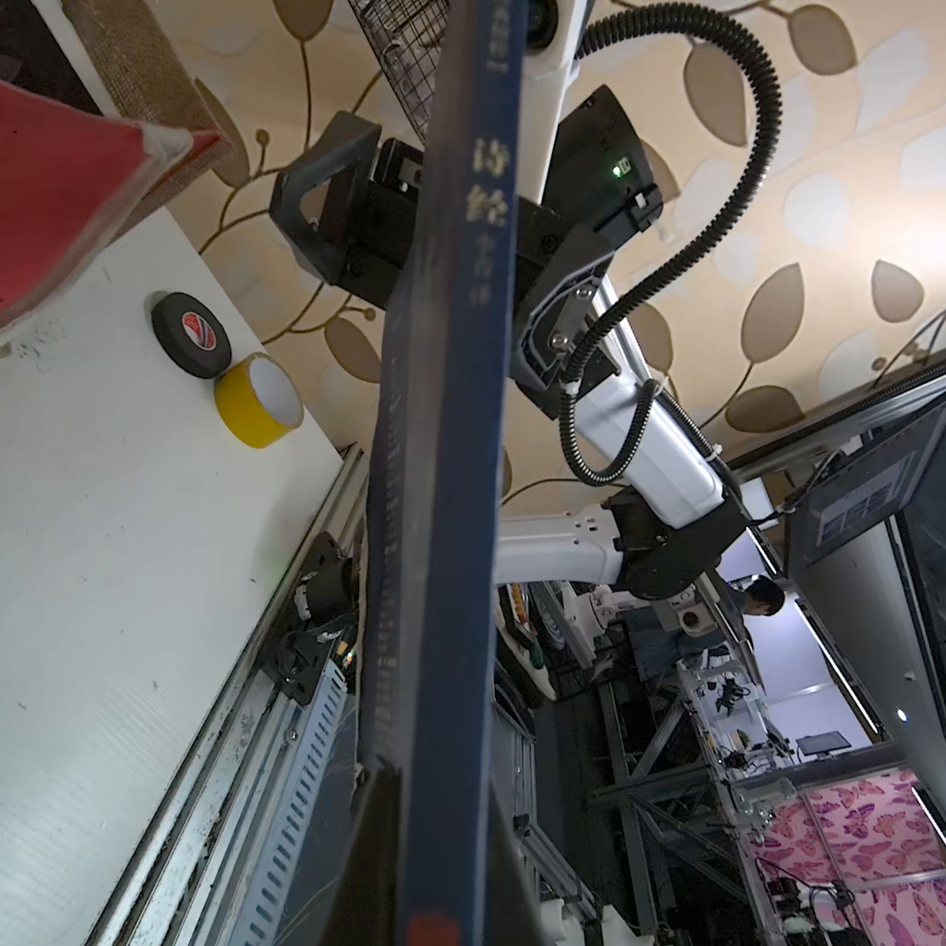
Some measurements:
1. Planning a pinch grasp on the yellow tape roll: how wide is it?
Best guess: 8.8 centimetres.
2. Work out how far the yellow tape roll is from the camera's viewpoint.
The camera is 57.8 centimetres from the yellow tape roll.
